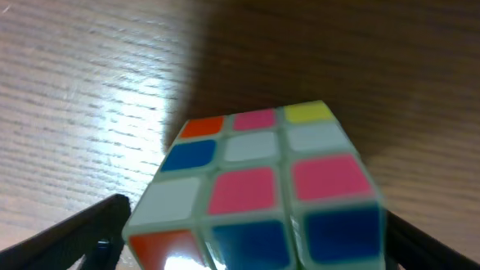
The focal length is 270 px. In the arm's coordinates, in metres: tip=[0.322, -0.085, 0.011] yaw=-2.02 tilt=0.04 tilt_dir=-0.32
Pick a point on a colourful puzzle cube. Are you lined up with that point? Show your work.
Colourful puzzle cube: at (261, 201)
Going straight down, the gripper lands at: (241, 178)
Offset right in the picture ≈ 0.005 m
Offset up in the picture ≈ 0.029 m, after correcting for the viewing angle (in raw pixels, the point is below the landing spot)
Picture right, in the arm's axes = (cos(yaw), sin(yaw)) = (cos(-2.02), sin(-2.02)) = (-0.434, -0.901)
Picture up, in the arm's axes = (-sin(yaw), cos(yaw)) = (0.901, -0.434)
Move = offset right * picture right + offset up * picture up = 0.005 * (-0.434, -0.901) + 0.029 * (0.901, -0.434) = (0.024, -0.017) m
New position = tip + move = (0.322, -0.085) + (0.024, -0.017) = (0.346, -0.102) m
Distance to move = sqrt(0.024^2 + (-0.017)^2) = 0.029 m
Lined up (within 0.02 m)? 0.029 >= 0.02, so no
